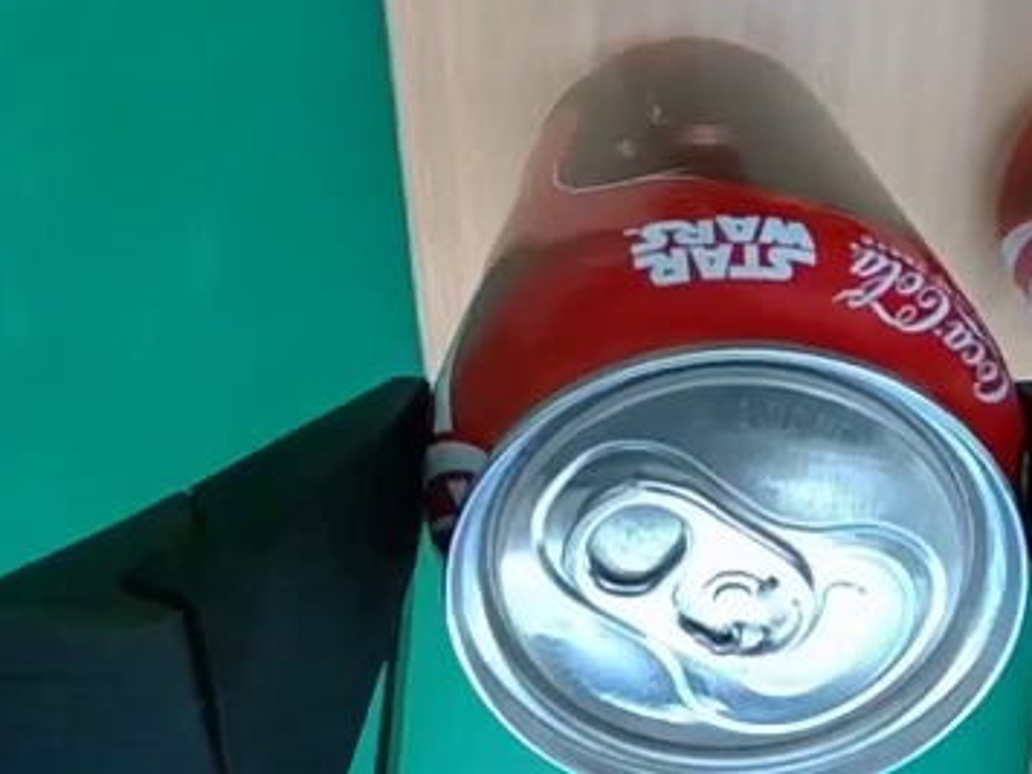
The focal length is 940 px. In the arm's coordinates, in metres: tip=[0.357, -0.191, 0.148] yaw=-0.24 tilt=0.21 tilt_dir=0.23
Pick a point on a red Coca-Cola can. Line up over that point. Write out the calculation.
Red Coca-Cola can: at (729, 456)
Going straight down, the gripper lands at: (722, 417)
Gap right in the image ≈ -0.004 m
Gap up in the image ≈ 0.004 m
Image right, in the arm's axes = (cos(yaw), sin(yaw)) = (cos(-0.24), sin(-0.24)) = (0.971, -0.238)
Image up, in the arm's axes = (-sin(yaw), cos(yaw)) = (0.238, 0.971)
Move = gap right × image right + gap up × image up = -0.004 × (0.971, -0.238) + 0.004 × (0.238, 0.971) = (-0.003, 0.005) m
Goal = tip + move = (0.357, -0.191) + (-0.003, 0.005) = (0.354, -0.186) m
Distance to move = √((-0.003)² + 0.005²) = 0.006 m
Lined up before the move (within 0.02 m)? 0.006 < 0.02, so yes
